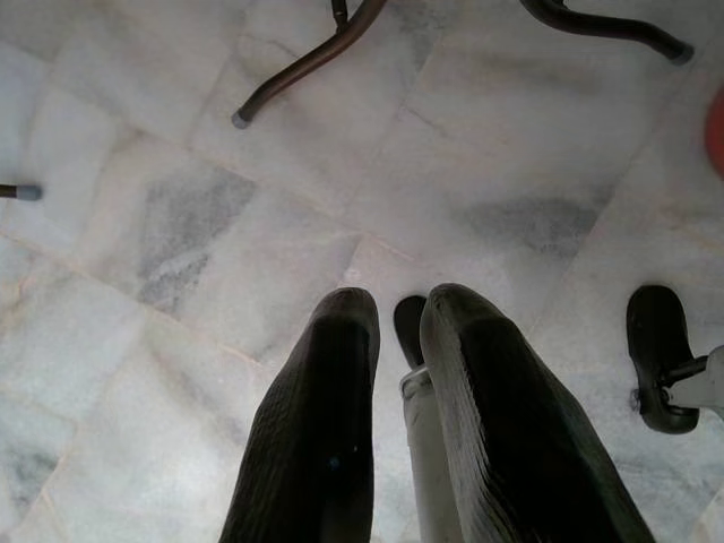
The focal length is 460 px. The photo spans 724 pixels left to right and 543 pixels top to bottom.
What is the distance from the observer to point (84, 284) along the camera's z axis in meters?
0.734

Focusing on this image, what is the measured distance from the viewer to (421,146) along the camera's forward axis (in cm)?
66.0

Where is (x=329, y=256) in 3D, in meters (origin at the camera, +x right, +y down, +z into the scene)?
(-0.052, -0.021, 0.676)

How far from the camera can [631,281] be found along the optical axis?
0.622 m

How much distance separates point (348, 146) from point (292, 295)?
236mm

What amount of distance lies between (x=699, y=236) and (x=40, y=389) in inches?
40.08

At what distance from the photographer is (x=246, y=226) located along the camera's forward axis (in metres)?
0.695

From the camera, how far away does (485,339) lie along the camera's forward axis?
0.069 metres

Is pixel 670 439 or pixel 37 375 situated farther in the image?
pixel 37 375

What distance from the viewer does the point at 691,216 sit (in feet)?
2.014

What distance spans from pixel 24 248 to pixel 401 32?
693mm

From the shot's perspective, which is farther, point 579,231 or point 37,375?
point 37,375

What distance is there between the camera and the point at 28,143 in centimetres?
75.8

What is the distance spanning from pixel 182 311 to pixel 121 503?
1.058ft

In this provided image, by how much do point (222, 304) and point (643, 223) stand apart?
61.4cm

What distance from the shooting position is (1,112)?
773 millimetres

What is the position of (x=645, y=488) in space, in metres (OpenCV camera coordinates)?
(0.380, 0.295, 0.616)

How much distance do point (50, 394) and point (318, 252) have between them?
19.73 inches

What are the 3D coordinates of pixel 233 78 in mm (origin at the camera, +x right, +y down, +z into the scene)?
(-202, -295, 701)

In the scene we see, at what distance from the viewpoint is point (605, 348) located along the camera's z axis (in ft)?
2.048

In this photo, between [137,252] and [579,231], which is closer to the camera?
[579,231]
